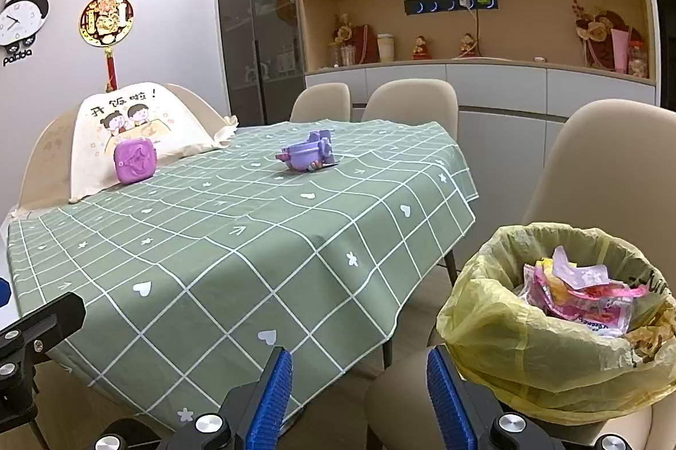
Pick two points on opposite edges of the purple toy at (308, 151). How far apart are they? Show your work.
Real span ≈ 7.3 cm
Edges: (278, 159), (331, 146)
Span in the image = sqrt((331 - 278)^2 + (159 - 146)^2) = 55 px
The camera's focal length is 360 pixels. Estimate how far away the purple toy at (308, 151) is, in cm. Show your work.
Depth = focal length * real span / span in the image = 360 * 7.3 / 55 = 47.8 cm
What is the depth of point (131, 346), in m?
0.222
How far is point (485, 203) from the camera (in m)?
1.410
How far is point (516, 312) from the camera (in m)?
0.255
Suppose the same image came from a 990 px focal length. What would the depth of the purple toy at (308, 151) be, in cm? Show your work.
Depth = focal length * real span / span in the image = 990 * 7.3 / 55 = 131.4 cm
